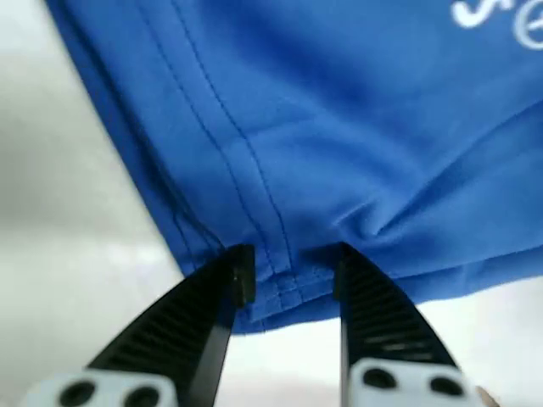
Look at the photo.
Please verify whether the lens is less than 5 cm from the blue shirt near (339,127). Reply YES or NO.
NO

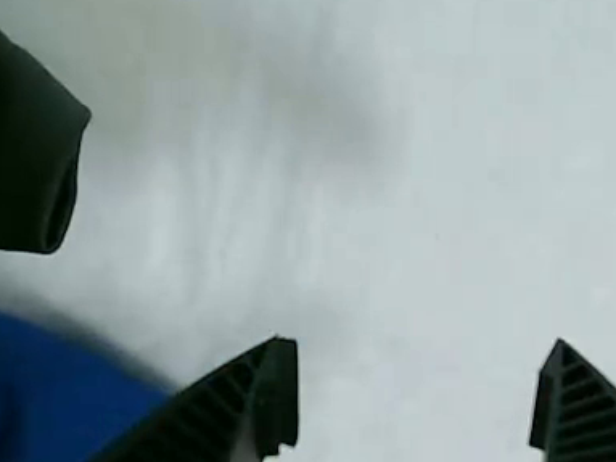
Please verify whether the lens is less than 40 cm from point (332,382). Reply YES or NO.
YES

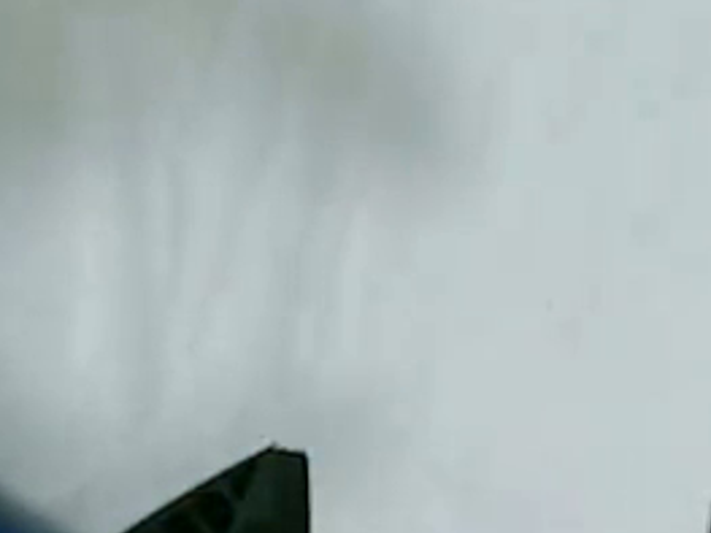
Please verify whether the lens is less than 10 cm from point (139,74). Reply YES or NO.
NO

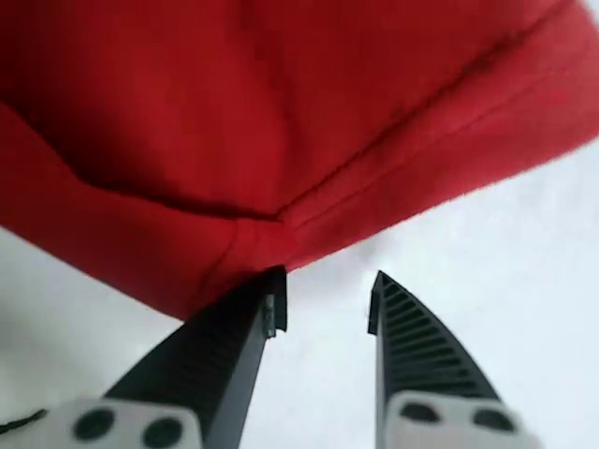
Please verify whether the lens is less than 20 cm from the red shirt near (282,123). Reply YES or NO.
YES

